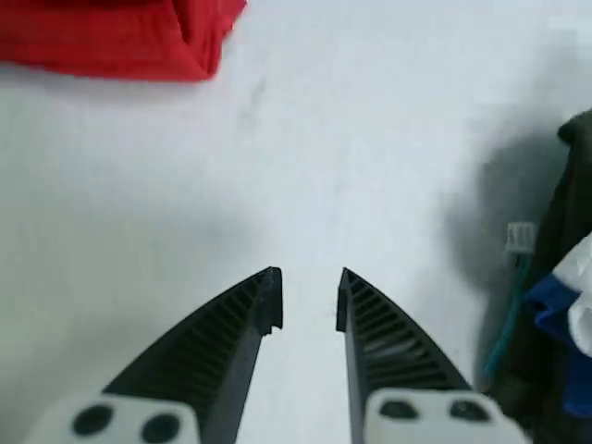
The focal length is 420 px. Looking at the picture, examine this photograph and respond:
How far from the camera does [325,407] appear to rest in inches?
6.51

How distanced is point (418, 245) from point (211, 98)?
11.3 cm

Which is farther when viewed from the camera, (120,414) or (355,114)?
(355,114)

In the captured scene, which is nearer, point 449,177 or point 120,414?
point 120,414

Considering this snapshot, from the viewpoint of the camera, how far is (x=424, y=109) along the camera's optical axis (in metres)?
0.210

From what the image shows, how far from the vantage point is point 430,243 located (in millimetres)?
196

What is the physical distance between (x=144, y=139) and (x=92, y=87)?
0.027 m

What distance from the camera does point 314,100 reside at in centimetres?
19.1

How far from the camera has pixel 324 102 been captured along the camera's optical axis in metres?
0.193

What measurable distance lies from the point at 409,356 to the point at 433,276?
107mm

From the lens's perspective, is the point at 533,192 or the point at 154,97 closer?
the point at 154,97

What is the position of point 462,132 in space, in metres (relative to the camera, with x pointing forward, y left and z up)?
(0.215, -0.081, 0.046)

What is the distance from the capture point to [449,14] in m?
0.228

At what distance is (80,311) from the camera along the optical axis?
0.145m

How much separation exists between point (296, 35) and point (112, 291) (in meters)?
0.137

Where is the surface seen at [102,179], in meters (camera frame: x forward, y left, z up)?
(0.156, 0.075, 0.016)

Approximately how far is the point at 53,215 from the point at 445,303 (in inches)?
6.48

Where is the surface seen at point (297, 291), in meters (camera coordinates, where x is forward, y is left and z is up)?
(0.171, 0.003, -0.029)

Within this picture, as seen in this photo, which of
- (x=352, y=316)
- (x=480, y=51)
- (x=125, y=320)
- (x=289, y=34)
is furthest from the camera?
(x=480, y=51)

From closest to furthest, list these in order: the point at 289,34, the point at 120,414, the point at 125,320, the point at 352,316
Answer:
the point at 120,414
the point at 352,316
the point at 125,320
the point at 289,34

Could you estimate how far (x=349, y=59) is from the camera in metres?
0.202

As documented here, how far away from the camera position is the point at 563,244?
0.184m

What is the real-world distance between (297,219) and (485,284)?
0.320 feet
